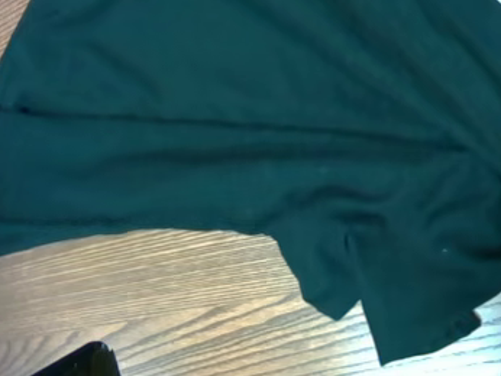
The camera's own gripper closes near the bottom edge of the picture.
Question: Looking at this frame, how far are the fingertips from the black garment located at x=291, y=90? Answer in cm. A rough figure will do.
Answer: Roughly 28 cm

